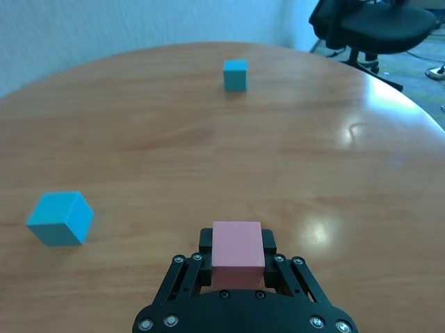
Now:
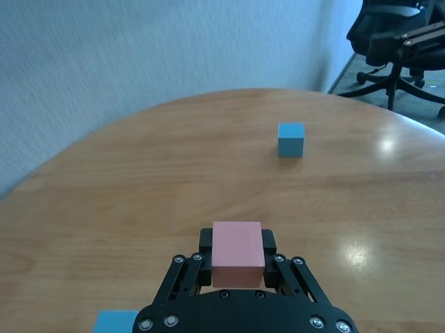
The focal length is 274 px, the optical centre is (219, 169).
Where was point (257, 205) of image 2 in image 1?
[203, 125]
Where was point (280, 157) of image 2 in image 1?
[227, 91]
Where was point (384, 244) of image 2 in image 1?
[309, 148]
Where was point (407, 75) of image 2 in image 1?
[364, 60]
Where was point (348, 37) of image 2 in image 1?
[310, 22]
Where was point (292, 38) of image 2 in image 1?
[255, 14]
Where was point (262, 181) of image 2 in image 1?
[209, 109]
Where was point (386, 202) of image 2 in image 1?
[315, 120]
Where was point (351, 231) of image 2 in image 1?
[283, 140]
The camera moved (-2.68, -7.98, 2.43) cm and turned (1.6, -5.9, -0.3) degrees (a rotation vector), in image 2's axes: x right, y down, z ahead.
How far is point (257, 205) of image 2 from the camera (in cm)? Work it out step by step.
Match in image 1: (203, 125)
Lens distortion: small
With the camera's turn undone = (203, 125) rotated by (-1.6, 5.9, 0.3) degrees = (231, 133)
Parallax in y = 133 − 205 = -72 px
Pixels from centre = 133 − 169 = -36 px
Depth = (focal length × move down − pixels from centre × move ahead) / parallax = (274 × (-7.98) − (-36) × 2.43) / (-72) = (-2186.52 − (-87.48)) / (-72) = -2099.04 / (-72) = 29.2 cm
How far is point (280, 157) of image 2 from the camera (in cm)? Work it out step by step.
Match in image 1: (227, 91)
Lens distortion: small
With the camera's turn undone = (227, 91) rotated by (-1.6, 5.9, 0.3) degrees = (256, 99)
Parallax in y = 99 − 157 = -58 px
Pixels from centre = 99 − 169 = -70 px
Depth = (focal length × move down − pixels from centre × move ahead) / parallax = (274 × (-7.98) − (-70) × 2.43) / (-58) = (-2186.52 − (-170.1)) / (-58) = -2016.42 / (-58) = 34.8 cm
